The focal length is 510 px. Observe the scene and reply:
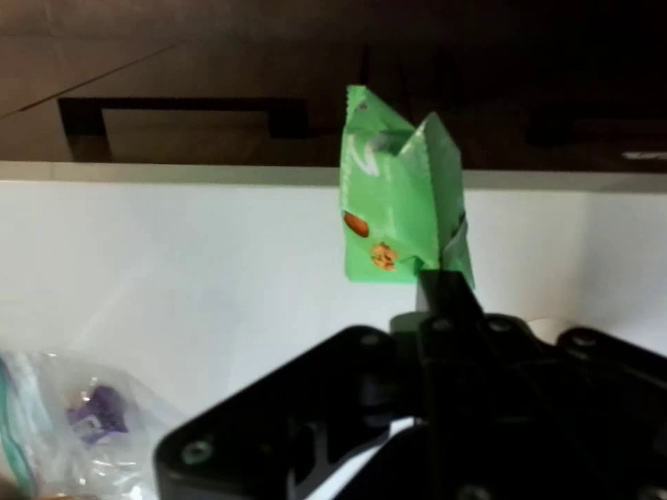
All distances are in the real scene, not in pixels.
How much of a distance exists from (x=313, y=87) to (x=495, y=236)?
1.001 ft

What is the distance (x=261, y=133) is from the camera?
459 mm

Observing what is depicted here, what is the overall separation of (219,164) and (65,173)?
10.7cm

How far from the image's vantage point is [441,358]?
10.6cm

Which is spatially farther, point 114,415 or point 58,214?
point 114,415

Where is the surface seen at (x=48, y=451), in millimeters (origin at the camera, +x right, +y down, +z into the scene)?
(-272, 193, 494)

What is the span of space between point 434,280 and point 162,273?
0.291m

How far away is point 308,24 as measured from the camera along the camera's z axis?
0.906 metres

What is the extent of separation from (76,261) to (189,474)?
36.2 cm

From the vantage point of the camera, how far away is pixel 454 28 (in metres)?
0.889

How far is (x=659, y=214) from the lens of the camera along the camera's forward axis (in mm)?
339

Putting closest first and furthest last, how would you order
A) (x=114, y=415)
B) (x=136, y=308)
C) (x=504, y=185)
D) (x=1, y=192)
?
(x=504, y=185) < (x=1, y=192) < (x=136, y=308) < (x=114, y=415)

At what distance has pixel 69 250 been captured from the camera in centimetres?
39.3

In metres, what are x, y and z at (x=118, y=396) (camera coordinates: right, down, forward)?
(-0.194, 0.133, 0.465)

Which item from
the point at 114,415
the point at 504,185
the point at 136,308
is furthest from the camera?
the point at 114,415

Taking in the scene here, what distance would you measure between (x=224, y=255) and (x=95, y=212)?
9.6cm

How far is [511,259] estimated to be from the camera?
1.206ft

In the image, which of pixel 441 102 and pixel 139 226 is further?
pixel 441 102

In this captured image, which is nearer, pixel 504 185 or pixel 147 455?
pixel 504 185

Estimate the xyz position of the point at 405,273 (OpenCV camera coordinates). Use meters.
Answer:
(0.024, 0.008, 0.172)

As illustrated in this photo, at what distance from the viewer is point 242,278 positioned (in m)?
0.395

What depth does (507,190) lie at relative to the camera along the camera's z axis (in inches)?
13.31

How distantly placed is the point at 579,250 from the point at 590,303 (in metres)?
0.051
